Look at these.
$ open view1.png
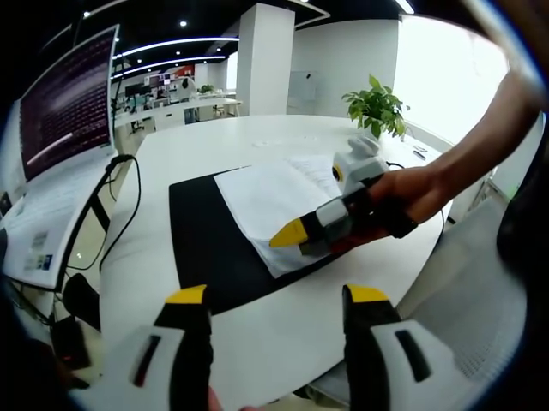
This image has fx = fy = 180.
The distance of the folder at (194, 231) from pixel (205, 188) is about 129 millimetres.
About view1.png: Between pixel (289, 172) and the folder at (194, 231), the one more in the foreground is the folder at (194, 231).
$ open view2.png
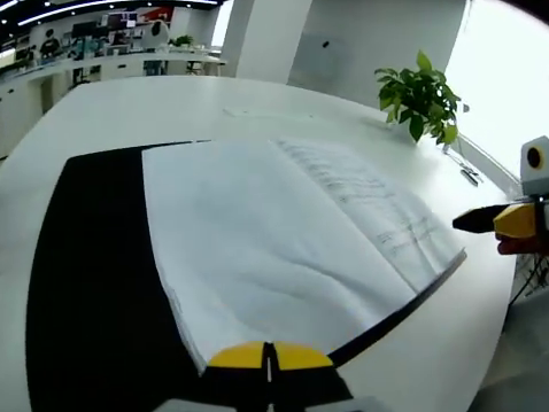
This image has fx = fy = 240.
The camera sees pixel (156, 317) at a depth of 124 millimetres.
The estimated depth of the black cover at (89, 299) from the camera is 116 millimetres.
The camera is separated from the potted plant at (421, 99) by 715 millimetres.
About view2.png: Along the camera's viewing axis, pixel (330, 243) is 211 millimetres out.
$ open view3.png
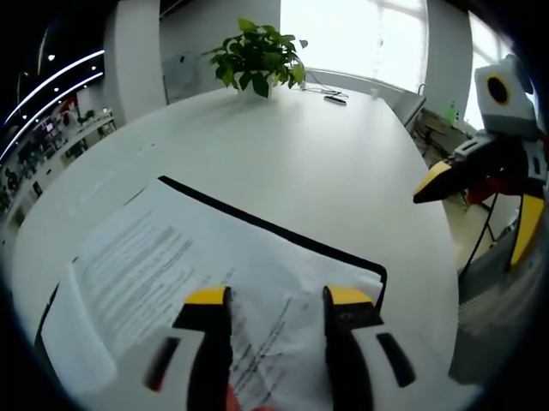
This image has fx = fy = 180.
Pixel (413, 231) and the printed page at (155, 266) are 278 millimetres apart.
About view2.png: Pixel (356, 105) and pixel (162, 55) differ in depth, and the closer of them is pixel (356, 105).
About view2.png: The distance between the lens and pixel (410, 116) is 748 millimetres.
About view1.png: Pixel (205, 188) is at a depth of 368 millimetres.
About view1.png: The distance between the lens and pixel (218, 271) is 218 millimetres.
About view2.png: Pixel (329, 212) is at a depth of 251 millimetres.
